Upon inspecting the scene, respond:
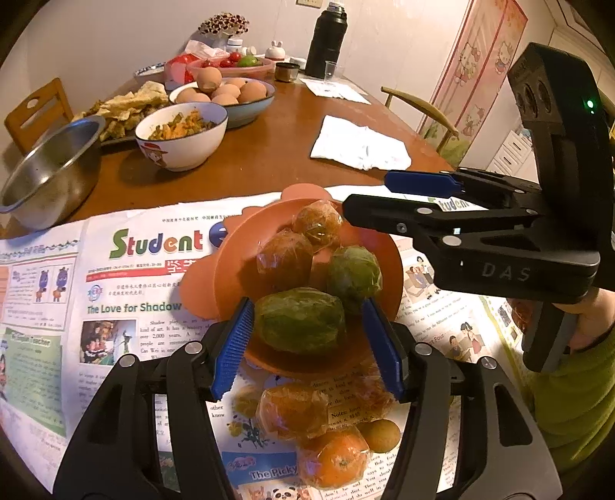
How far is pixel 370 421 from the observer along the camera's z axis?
0.13m

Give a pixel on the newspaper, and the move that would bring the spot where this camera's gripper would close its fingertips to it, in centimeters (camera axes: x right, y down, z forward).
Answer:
(115, 277), offset (-16.0, -0.8, 1.8)

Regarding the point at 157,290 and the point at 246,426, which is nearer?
the point at 246,426

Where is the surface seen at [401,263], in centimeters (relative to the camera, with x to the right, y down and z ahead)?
(7.8, 1.4, 18.4)

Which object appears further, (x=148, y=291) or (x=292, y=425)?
(x=148, y=291)

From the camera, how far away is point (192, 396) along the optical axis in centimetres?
5.1

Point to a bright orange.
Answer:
[335,457]

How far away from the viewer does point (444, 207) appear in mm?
298

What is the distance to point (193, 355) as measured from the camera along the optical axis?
69 mm

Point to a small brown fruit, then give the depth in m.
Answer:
(380, 435), 0.106 m

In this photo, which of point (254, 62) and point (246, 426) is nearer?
point (246, 426)

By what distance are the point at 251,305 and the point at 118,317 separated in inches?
4.73

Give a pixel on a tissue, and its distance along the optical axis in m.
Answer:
(359, 144), 0.356 m

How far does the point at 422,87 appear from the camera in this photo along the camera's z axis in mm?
1171

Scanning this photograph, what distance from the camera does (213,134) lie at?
8.56 inches

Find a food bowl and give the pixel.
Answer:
[180,134]

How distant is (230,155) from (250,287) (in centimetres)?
19.1

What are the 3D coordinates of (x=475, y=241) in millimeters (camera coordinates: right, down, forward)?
(59, -2, 68)

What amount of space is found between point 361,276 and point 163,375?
12.9 cm

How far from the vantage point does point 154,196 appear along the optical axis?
0.710 ft

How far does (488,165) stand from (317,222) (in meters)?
3.29

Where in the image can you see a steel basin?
(50, 169)

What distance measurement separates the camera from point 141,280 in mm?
155
